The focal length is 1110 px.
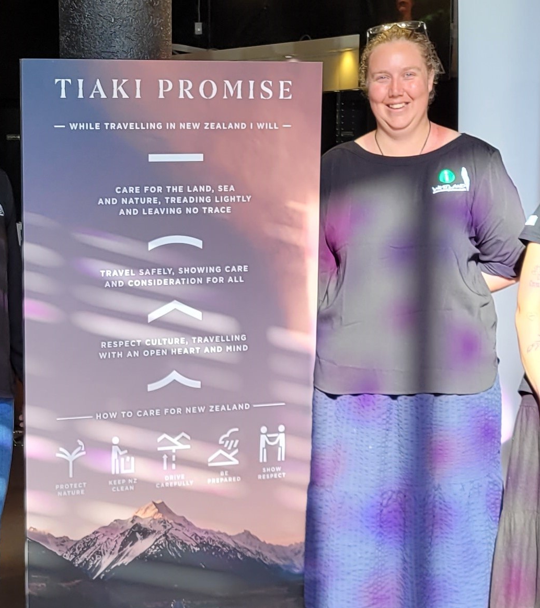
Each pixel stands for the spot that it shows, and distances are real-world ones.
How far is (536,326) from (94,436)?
43.2 inches

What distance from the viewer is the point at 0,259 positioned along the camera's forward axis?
2600 mm

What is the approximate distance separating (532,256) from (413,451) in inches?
22.7

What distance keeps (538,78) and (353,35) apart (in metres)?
6.61

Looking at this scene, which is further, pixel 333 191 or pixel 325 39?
pixel 325 39

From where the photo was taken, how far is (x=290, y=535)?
9.49 ft

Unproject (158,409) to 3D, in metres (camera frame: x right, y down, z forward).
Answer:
(-0.27, 0.26, 2.69)

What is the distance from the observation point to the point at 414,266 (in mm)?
2785

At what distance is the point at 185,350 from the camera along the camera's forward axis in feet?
8.82

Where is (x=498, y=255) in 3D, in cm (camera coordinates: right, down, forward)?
(57, -12, 282)

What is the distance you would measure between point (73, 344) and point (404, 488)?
95 cm

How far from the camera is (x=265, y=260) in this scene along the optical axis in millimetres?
2734

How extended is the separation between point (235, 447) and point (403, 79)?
1000 mm

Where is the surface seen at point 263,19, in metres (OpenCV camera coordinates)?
(-0.06, -2.78, 10.78)

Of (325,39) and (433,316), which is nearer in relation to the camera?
(433,316)

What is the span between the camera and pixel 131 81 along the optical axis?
2506mm

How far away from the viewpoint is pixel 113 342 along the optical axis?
103 inches

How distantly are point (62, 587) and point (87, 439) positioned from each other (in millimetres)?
368

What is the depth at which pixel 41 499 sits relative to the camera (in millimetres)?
2603

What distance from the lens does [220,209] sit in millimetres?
2663

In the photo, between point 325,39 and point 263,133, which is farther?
point 325,39
